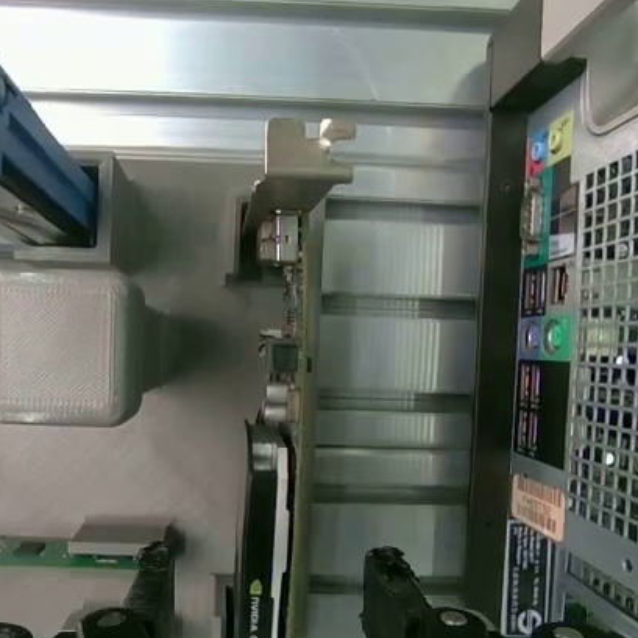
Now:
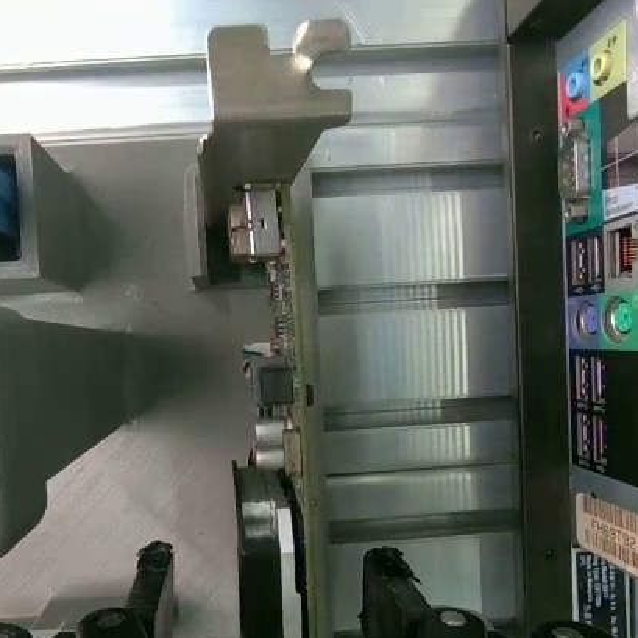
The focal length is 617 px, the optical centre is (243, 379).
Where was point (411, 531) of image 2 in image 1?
[381, 498]
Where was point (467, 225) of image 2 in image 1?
[447, 252]
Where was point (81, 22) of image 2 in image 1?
[152, 61]
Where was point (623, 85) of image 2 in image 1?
[569, 157]
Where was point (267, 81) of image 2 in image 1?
[301, 153]
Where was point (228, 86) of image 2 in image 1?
[276, 154]
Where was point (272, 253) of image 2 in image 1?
[291, 260]
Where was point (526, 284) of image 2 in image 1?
[488, 304]
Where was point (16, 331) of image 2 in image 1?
[137, 293]
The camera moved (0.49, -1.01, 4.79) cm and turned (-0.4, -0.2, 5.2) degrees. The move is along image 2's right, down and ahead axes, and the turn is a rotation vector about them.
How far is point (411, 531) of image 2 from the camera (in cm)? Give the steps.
Same point in image 1: (381, 498)
Lens distortion: small
With the camera's turn undone = (381, 498) rotated by (0.4, 0.2, -5.2) degrees = (393, 481)
Shift in y = 481 - 531 = -50 px
Pixels from centre = 481 - 379 = 102 px
Depth = (focal length * move down - pixels from centre * move ahead) / shift = (617 * (-1.01) - 102 * 4.79) / (-50) = (-623.17 - 488.58) / (-50) = -1111.75 / (-50) = 22.2 cm
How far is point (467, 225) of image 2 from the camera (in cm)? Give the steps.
Same point in image 1: (447, 252)
Lens distortion: small
With the camera's turn undone = (447, 252) rotated by (0.4, 0.2, -5.2) degrees = (437, 229)
Shift in x = 437 - 467 = -30 px
Pixels from centre = 437 - 243 = 194 px
Depth = (focal length * move right - pixels from centre * move ahead) / shift = (617 * 0.49 - 194 * 4.79) / (-30) = (302.33 - 929.26) / (-30) = -626.93 / (-30) = 20.9 cm
